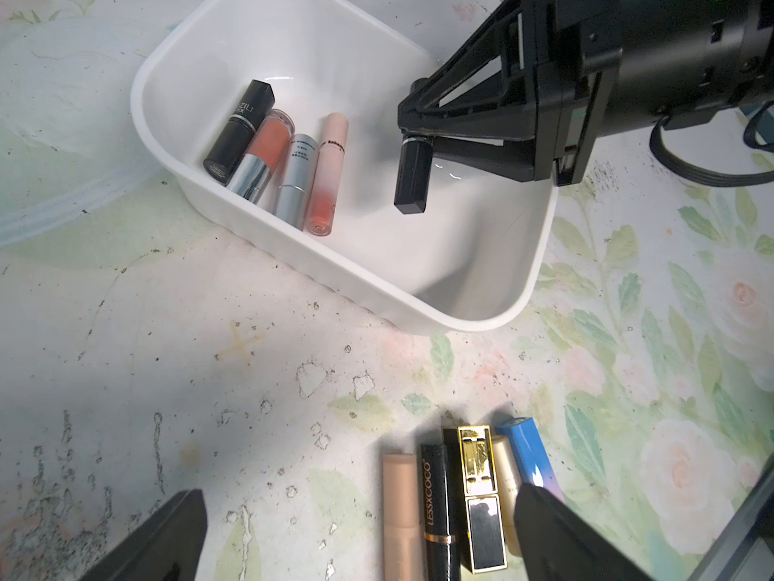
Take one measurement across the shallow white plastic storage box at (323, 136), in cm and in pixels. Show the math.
Real size ≈ 24.0 cm
Endpoints: (162, 42), (539, 263)
Apparent size = sqrt((539 - 162)^2 + (263 - 42)^2) = 437 px
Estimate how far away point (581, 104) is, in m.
0.140
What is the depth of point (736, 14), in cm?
12.6
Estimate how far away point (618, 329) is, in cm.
28.5
